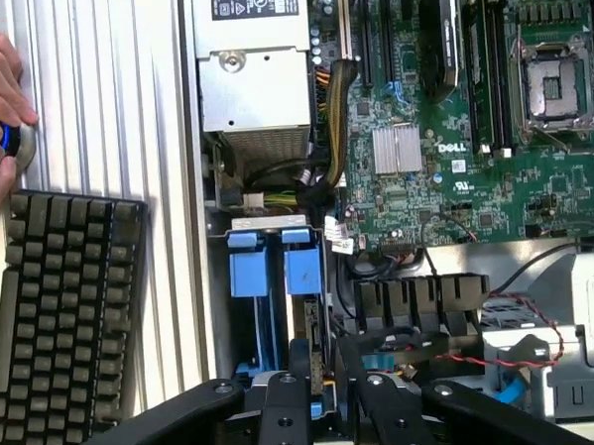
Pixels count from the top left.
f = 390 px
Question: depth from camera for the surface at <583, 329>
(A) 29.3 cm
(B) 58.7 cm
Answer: A

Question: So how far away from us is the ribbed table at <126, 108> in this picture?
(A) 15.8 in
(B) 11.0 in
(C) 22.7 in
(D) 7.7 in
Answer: A

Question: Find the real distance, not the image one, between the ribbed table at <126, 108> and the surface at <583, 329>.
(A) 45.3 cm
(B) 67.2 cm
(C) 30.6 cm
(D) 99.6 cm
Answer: A

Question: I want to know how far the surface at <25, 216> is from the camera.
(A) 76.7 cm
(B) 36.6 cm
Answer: B

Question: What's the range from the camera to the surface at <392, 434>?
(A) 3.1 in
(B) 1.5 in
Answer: A

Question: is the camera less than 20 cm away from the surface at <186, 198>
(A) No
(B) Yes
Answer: A

